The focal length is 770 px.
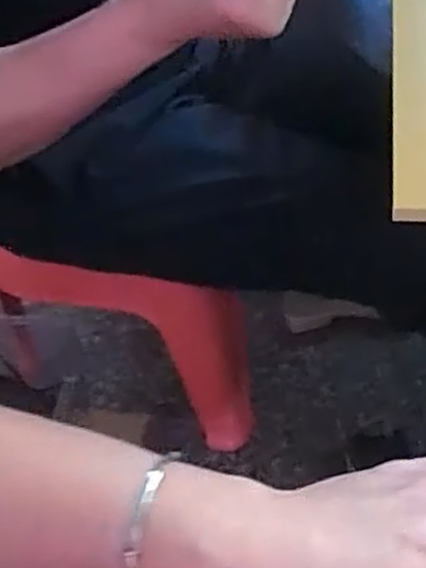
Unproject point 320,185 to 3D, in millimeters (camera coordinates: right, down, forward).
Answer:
(94, -86, 660)

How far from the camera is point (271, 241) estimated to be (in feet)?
2.329

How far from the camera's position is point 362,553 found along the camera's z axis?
12.31 inches

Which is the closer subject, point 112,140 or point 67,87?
point 67,87

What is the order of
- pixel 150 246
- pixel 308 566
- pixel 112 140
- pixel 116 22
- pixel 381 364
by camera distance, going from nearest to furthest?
pixel 308 566 < pixel 116 22 < pixel 112 140 < pixel 150 246 < pixel 381 364

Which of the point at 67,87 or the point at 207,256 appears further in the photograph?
the point at 207,256

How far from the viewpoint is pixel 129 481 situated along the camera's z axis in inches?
13.08

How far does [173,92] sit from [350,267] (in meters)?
0.239

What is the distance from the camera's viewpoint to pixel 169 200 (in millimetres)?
684

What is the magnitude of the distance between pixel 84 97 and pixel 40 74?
1.21 inches

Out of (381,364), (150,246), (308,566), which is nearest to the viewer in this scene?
(308,566)

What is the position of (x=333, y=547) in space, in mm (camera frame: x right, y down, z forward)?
(50, 108, 314)

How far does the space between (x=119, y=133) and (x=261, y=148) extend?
124 millimetres

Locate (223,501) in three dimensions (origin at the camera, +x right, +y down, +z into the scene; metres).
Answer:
(0.006, 0.091, 0.328)

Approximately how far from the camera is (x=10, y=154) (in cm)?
56.6

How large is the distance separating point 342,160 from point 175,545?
42.6 centimetres

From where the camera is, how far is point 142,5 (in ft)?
1.516

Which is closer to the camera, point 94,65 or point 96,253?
point 94,65

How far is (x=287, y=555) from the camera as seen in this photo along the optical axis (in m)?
0.313

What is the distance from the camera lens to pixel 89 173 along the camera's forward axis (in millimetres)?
672

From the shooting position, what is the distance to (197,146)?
66.4 centimetres

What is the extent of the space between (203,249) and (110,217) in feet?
0.288

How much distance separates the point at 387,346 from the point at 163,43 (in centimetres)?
66.6
